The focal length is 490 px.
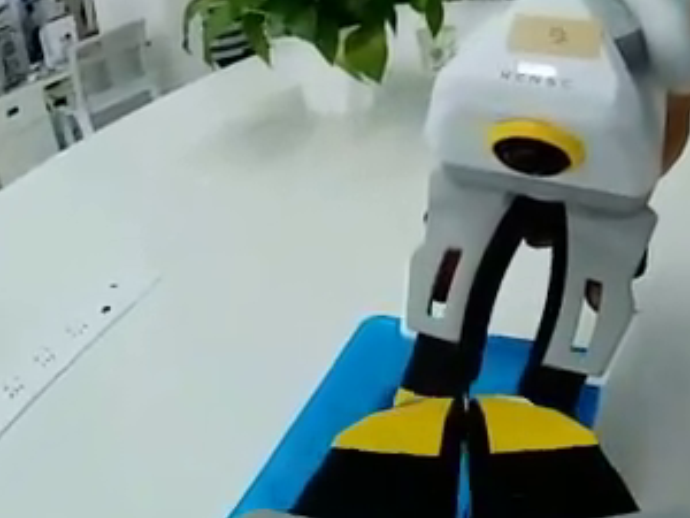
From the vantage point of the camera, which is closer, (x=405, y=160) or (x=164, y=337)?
(x=164, y=337)

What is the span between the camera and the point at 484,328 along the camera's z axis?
0.581 ft

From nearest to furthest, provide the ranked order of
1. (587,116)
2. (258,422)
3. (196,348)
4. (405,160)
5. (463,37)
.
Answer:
(587,116) < (258,422) < (196,348) < (405,160) < (463,37)

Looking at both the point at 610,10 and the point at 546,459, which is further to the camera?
the point at 610,10

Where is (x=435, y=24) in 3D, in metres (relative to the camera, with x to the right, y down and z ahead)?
(0.119, -0.330, 0.619)

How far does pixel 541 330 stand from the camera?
6.40 inches

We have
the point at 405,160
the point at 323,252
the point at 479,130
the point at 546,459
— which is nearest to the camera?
the point at 546,459

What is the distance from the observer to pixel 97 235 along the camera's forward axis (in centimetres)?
51.9

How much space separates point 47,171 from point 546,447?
0.94 metres

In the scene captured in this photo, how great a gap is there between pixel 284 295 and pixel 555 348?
0.25 metres

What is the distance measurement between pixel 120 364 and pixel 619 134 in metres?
0.36

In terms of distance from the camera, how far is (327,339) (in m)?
0.33

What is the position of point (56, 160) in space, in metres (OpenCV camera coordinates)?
(-0.590, -0.162, 0.836)

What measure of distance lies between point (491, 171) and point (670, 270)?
23.1 cm

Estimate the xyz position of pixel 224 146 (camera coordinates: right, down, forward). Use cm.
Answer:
(-18.0, -15.5, 68.0)

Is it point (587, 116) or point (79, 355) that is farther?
point (79, 355)

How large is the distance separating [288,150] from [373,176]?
15.7 cm

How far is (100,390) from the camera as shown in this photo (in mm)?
319

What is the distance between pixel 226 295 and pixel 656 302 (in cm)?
31.9

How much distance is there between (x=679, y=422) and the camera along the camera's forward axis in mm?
202

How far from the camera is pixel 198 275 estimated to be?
16.49 inches

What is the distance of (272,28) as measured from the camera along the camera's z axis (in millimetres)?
583

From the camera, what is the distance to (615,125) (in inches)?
4.15
